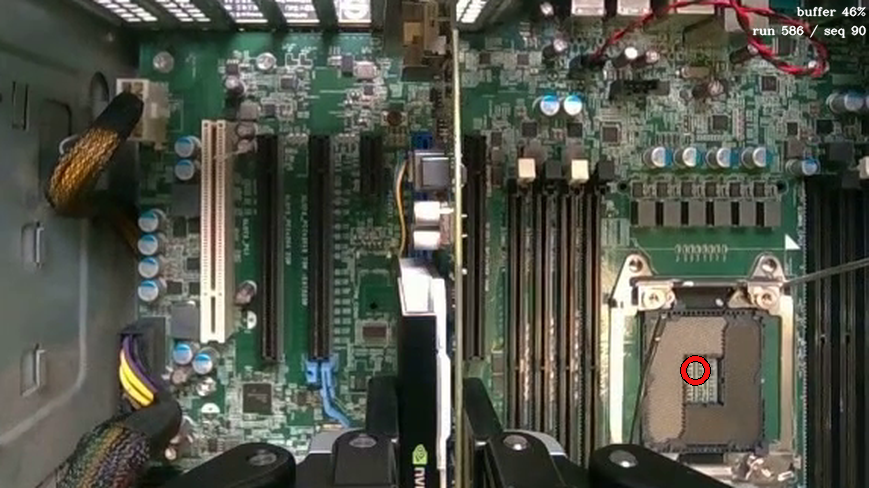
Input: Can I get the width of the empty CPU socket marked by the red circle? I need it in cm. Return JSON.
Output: {"answer_cm": 4.9}
